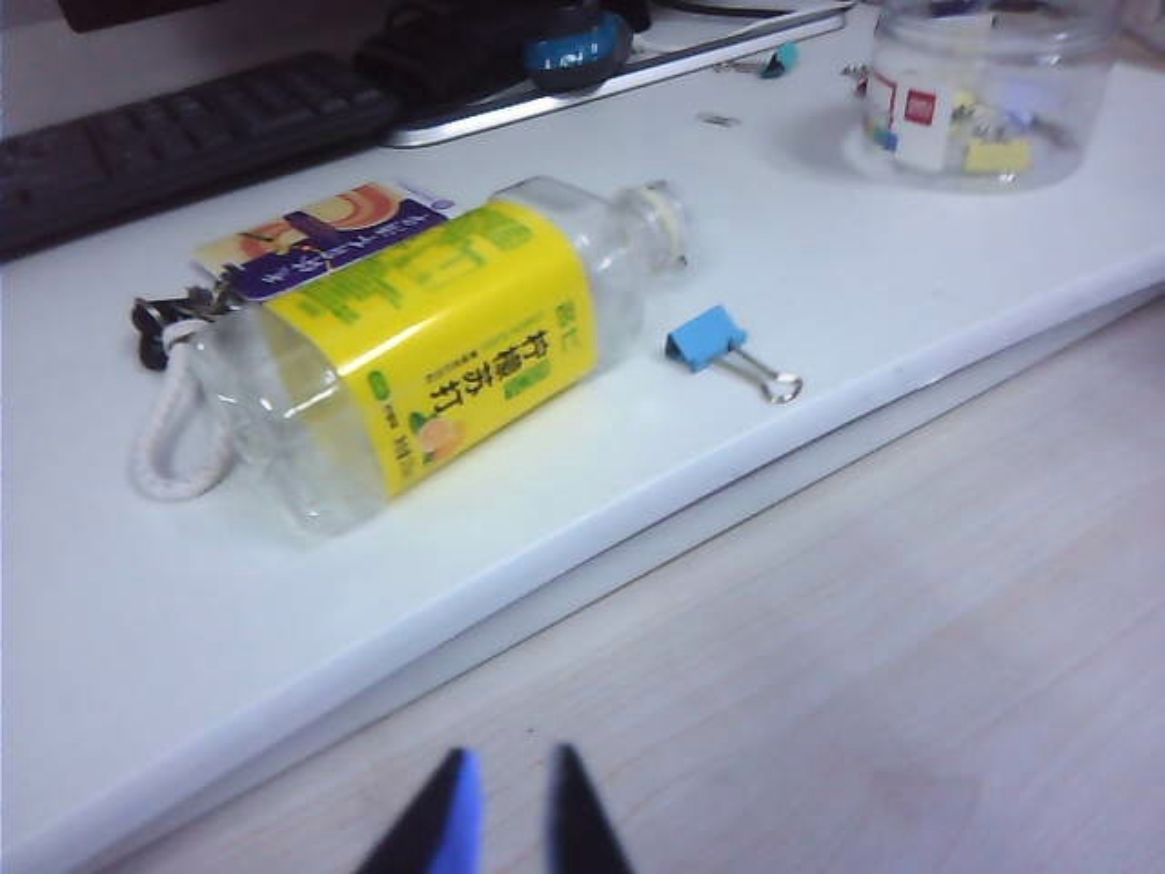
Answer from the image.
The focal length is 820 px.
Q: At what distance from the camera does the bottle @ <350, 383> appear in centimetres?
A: 21.4 cm.
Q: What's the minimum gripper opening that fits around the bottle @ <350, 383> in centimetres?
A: 6.1 cm.
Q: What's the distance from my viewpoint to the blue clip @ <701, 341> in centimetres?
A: 28.5 cm.
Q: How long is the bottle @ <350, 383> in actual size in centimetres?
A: 16.9 cm.
